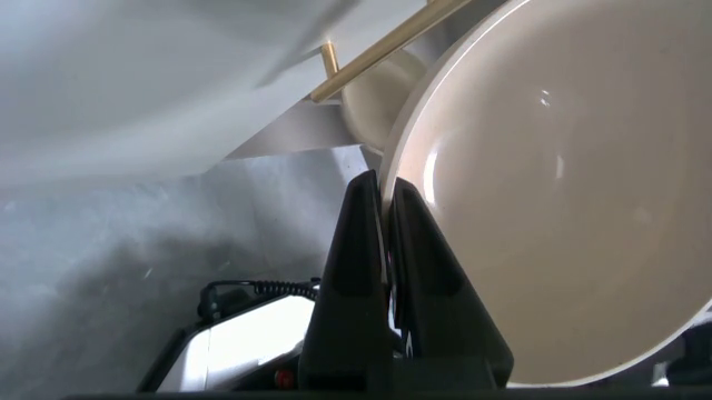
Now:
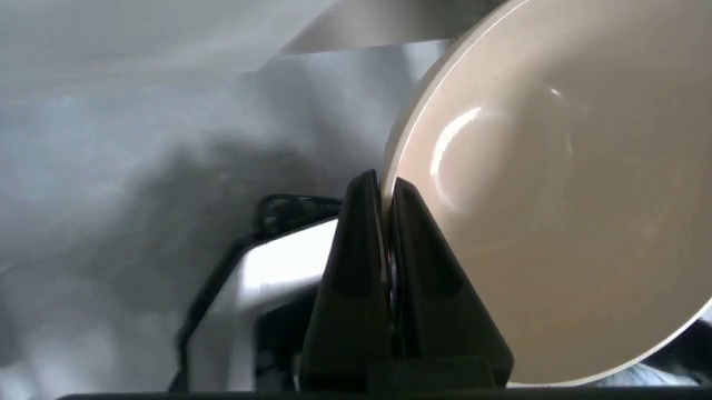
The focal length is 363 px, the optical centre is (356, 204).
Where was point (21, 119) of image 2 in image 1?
out of view
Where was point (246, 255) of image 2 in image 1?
[189, 341]
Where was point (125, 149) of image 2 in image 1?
[64, 249]
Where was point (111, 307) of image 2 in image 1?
out of view
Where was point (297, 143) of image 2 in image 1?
[238, 236]
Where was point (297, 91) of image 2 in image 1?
[237, 190]
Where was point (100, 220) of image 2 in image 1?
[26, 324]
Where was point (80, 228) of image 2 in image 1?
[1, 335]
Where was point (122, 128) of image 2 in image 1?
[64, 229]
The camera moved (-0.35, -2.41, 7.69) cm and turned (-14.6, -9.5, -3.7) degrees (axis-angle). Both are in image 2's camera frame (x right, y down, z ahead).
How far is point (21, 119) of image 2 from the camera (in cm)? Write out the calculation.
Match in image 1: out of view, so can't triangulate
Estimated depth ≈ 51.0 cm
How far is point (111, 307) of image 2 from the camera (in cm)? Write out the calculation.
Match in image 1: out of view, so can't triangulate
Estimated depth ≈ 61.8 cm
